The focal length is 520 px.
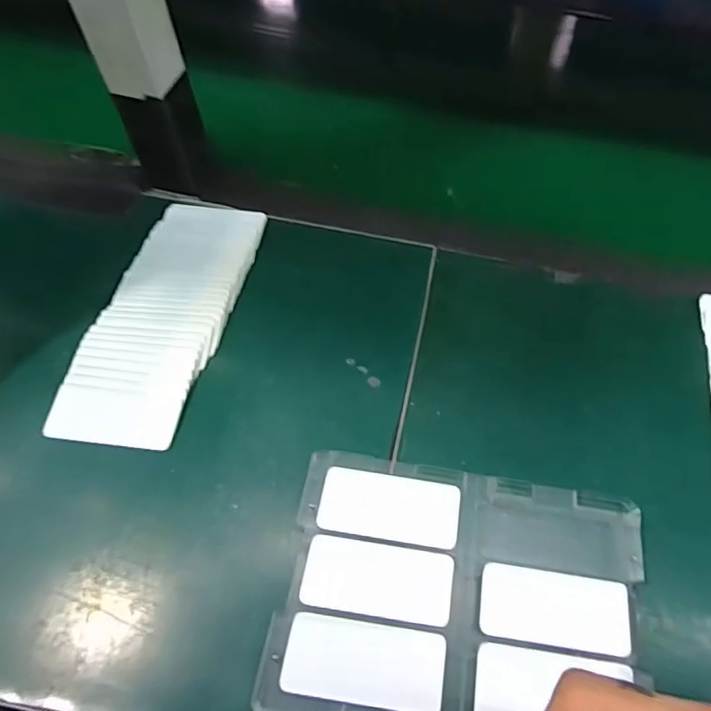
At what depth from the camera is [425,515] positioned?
1.038 feet

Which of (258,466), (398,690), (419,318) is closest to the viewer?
(398,690)

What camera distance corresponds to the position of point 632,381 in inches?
14.20

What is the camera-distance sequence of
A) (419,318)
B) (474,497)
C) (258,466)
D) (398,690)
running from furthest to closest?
(419,318), (258,466), (474,497), (398,690)

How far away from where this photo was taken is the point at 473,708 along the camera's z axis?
26.9cm

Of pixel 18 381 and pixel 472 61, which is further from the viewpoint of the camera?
pixel 472 61

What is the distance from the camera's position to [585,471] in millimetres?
336

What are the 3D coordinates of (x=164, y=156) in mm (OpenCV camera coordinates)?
(-151, -161, 431)

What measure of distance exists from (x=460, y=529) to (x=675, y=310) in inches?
9.74

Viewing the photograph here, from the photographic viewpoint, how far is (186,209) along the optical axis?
452mm

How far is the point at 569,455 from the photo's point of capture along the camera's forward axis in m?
0.344

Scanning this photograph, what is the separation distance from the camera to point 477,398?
14.52 inches

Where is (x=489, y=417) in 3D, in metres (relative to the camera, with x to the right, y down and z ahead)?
(0.097, 0.044, 0.361)

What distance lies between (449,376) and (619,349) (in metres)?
0.131

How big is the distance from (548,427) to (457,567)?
0.388ft

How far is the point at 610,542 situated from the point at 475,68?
1.405m

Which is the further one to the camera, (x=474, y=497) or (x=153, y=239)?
(x=153, y=239)

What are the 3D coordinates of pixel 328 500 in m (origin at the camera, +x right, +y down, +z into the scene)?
(-0.014, 0.087, 0.322)

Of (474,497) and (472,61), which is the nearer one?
(474,497)

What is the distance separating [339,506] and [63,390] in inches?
8.01

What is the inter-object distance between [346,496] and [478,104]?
1.398 meters

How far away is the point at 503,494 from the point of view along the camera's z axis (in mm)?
316

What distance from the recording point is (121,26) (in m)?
0.333
